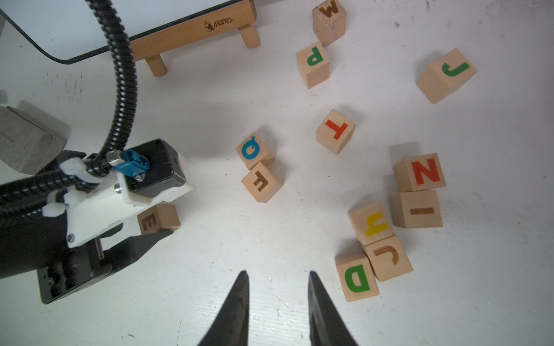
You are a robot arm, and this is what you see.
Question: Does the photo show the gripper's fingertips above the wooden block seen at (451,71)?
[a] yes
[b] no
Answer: b

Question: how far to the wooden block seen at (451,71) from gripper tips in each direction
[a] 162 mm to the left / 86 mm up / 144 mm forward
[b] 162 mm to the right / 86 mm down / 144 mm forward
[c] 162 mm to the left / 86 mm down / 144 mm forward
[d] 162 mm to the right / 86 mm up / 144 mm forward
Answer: d

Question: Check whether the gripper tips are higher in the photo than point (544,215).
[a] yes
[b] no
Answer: b

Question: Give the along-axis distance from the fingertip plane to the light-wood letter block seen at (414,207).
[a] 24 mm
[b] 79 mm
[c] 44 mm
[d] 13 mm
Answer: b

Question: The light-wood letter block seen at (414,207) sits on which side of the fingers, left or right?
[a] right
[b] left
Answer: a

